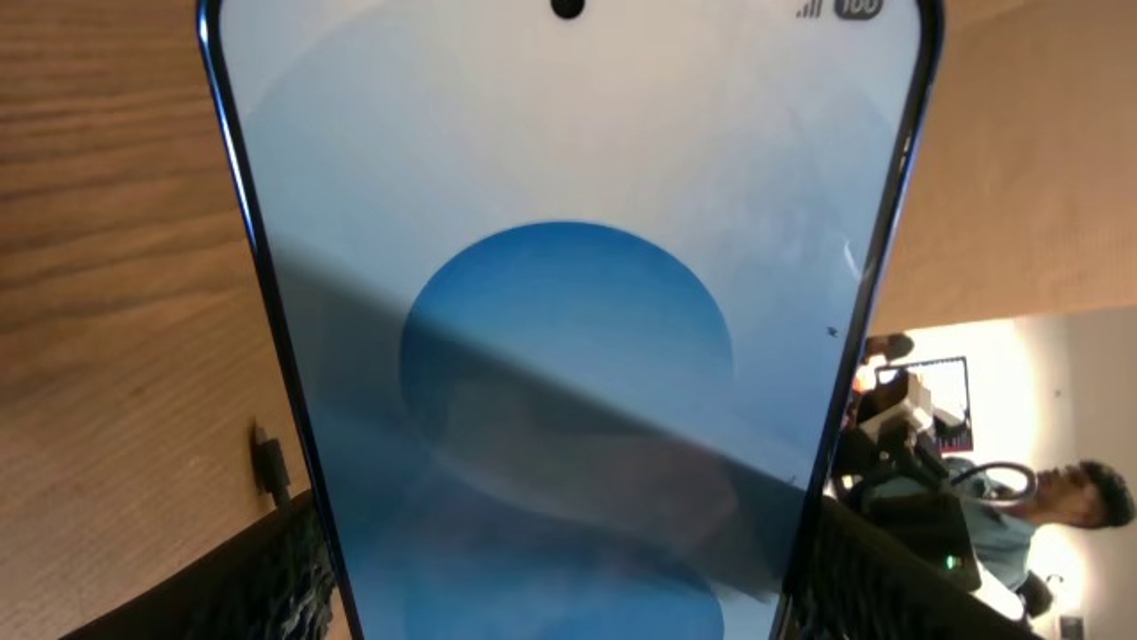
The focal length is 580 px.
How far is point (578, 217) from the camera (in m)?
0.075
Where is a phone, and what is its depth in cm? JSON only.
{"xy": [571, 187], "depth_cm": 7.3}
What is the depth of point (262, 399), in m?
0.269
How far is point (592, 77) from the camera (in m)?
0.067
